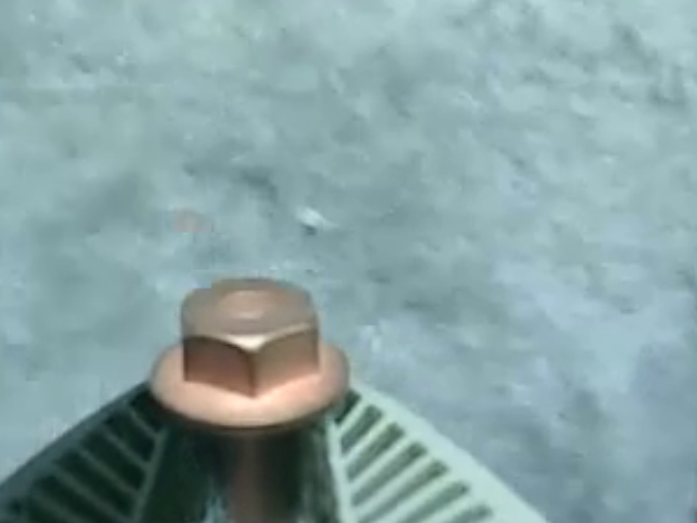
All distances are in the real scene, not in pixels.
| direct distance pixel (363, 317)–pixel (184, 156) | 44 mm |
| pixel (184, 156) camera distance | 190 mm |
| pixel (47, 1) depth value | 186 mm |
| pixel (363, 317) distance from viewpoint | 196 mm |
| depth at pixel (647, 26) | 212 mm |
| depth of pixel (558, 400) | 202 mm |
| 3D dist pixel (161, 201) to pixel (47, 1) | 42 mm |
